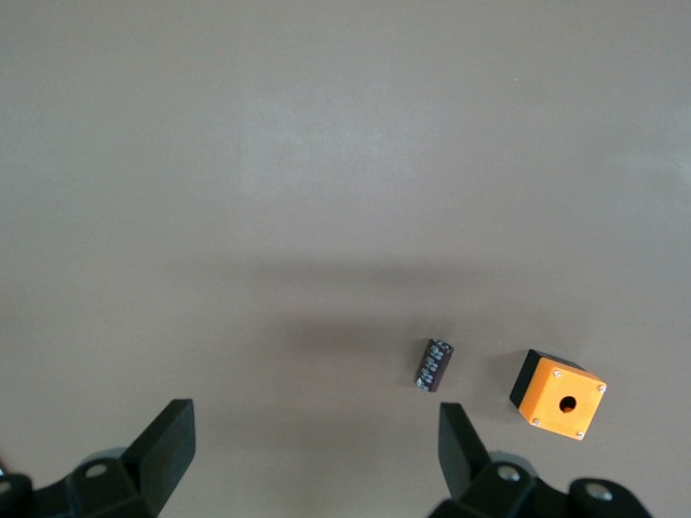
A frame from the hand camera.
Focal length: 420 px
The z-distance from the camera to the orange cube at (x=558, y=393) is 0.497 m.
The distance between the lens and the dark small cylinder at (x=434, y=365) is 0.526 m.
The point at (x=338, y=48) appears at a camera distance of 0.489 m.
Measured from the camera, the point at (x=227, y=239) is 0.521 m away.
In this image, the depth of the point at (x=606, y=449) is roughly 0.576 m.
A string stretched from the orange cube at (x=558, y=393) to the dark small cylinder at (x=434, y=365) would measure 0.149 m.
